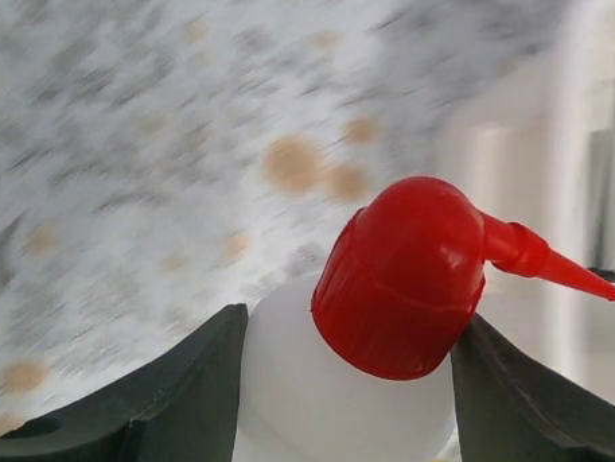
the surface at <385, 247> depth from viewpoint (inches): 4.4
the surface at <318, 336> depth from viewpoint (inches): 5.1
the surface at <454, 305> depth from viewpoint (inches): 4.4
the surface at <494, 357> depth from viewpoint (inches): 4.0
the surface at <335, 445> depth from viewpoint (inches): 5.3
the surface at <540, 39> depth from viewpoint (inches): 17.8
